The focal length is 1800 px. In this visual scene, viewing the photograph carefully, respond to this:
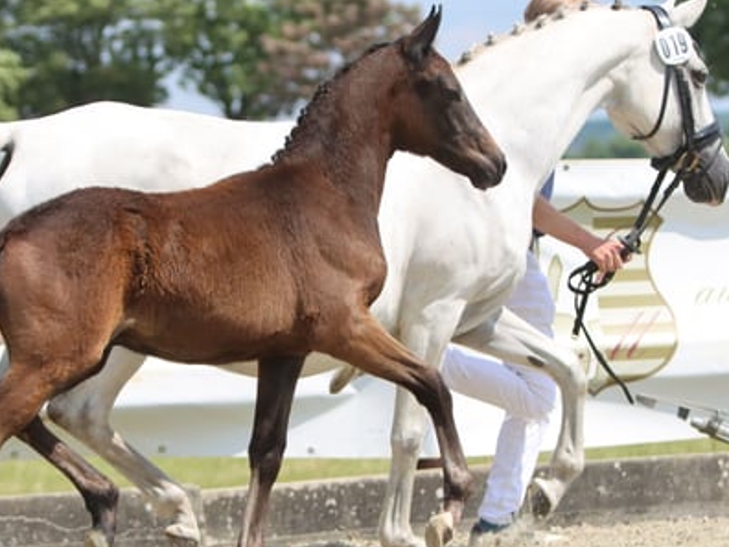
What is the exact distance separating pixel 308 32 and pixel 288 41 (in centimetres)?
77

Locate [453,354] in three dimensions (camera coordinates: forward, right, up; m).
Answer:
(8.09, 0.40, -0.36)

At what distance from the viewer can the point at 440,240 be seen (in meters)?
7.26

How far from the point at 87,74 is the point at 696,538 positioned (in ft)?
180

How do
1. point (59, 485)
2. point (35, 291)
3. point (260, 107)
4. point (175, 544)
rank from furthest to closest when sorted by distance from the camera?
point (260, 107), point (59, 485), point (175, 544), point (35, 291)

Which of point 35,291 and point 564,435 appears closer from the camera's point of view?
point 35,291

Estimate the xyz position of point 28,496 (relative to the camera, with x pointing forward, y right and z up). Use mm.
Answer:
(7969, -1498, -994)

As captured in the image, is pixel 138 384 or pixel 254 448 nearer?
pixel 254 448

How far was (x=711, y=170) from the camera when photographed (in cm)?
797

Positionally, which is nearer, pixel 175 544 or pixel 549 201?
pixel 175 544

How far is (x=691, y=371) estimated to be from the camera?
9.29 meters

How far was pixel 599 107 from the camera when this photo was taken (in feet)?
26.0

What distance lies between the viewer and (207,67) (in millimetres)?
62312

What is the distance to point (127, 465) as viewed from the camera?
729 centimetres

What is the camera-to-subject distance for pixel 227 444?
8.99 m

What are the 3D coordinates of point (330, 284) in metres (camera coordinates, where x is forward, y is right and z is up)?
(6.21, -0.12, -0.04)

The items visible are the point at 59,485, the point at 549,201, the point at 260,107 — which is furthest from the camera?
the point at 260,107

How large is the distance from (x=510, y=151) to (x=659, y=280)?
2.07m

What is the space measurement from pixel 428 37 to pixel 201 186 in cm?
112

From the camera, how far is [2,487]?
10.5 m

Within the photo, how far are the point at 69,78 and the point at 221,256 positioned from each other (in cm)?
5610

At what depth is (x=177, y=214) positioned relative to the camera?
6.10 m

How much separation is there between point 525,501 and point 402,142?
8.54 feet
